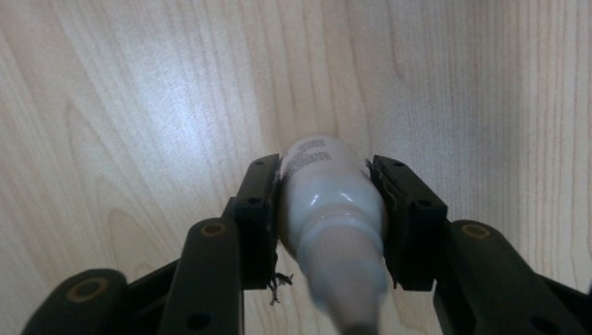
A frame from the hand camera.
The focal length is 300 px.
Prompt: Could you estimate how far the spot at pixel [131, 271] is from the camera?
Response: 144mm

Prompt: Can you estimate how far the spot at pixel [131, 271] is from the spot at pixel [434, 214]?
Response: 138mm

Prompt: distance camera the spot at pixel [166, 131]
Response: 123mm

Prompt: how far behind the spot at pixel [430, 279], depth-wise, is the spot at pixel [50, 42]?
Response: 32mm

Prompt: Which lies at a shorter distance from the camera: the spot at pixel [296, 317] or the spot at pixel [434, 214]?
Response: The spot at pixel [434, 214]

